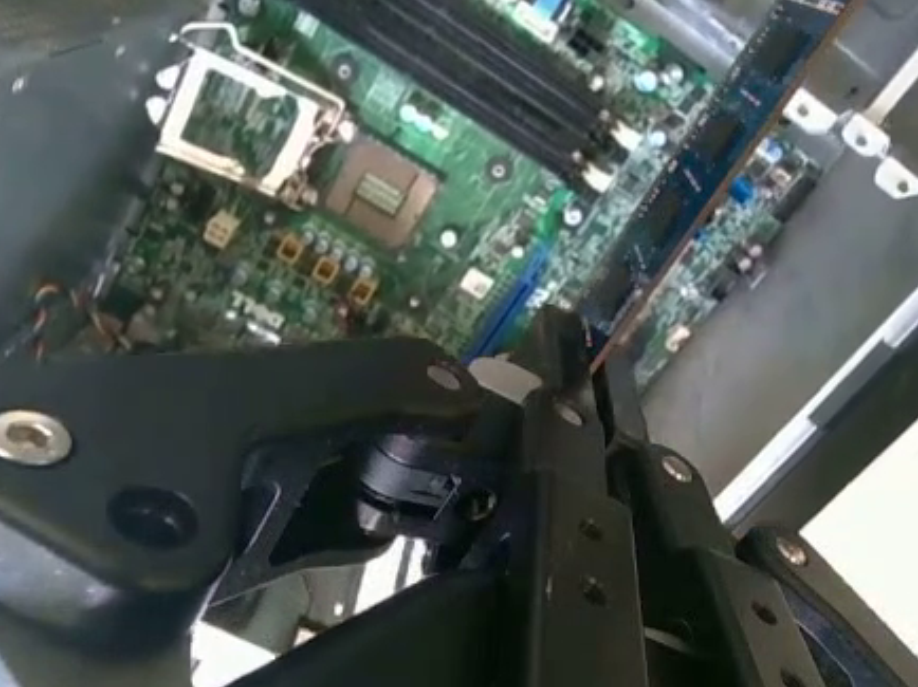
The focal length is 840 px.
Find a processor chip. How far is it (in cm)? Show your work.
Pixel: (383, 193)
Edges: (342, 168), (421, 216)
Apparent size = √((421 - 342)² + (216 - 168)²) = 92 px
Actual size ≈ 4.0 cm
Depth = focal length × actual size / apparent size = 840 × 4.0 / 92 = 36.5 cm
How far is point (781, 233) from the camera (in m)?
0.375
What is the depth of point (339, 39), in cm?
33.8
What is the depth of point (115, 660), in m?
0.068
